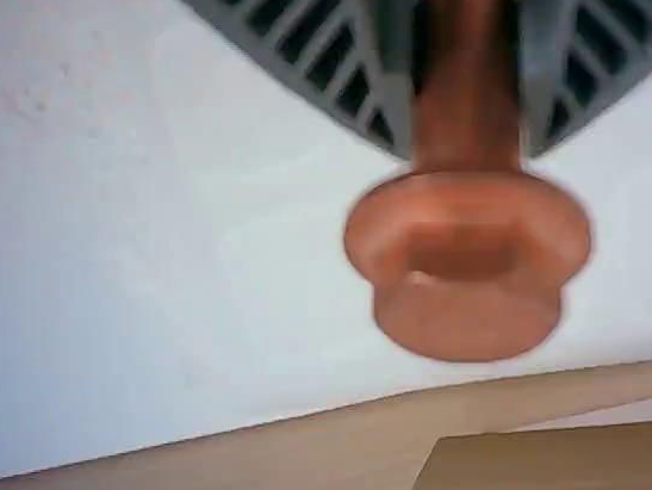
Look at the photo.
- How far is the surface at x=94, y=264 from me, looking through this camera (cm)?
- 35cm.
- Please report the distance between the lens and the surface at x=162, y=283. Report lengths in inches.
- 14in.
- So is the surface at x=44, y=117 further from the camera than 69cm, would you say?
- No.
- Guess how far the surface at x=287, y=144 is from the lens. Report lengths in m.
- 0.40m.
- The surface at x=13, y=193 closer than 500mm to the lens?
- Yes.
